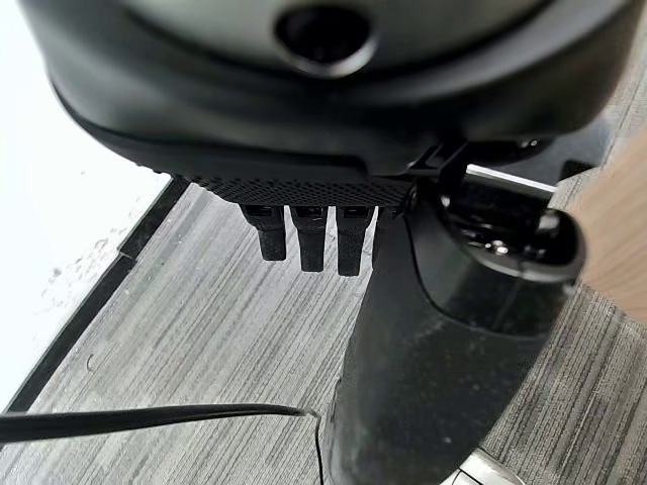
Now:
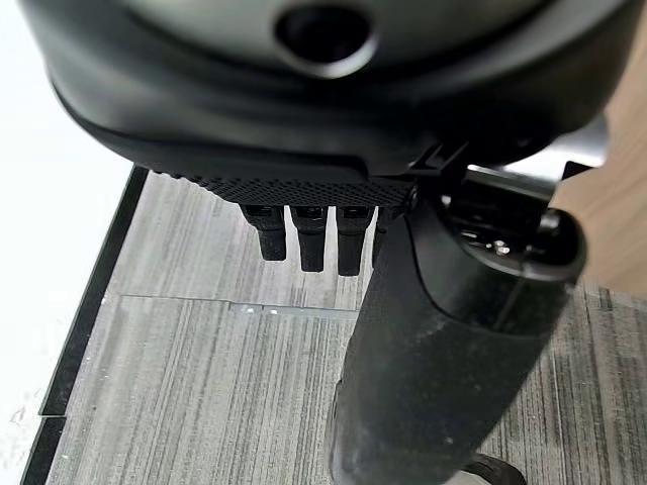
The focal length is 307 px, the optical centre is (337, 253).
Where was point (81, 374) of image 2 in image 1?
[160, 231]
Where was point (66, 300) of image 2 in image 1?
hidden
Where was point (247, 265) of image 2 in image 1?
hidden
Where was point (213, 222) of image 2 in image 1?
hidden
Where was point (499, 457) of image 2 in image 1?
[496, 458]
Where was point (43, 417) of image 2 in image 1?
[120, 254]
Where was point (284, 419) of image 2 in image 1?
[315, 341]
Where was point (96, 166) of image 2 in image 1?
hidden
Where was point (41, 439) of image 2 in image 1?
[113, 270]
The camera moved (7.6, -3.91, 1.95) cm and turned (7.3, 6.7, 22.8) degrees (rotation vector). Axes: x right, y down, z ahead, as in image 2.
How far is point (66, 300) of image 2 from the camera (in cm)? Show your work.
Match in image 1: hidden, so can't triangulate
Depth ≈ 68.2 cm
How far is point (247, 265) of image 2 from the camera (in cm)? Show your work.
Match in image 1: hidden, so can't triangulate
Depth ≈ 72.9 cm
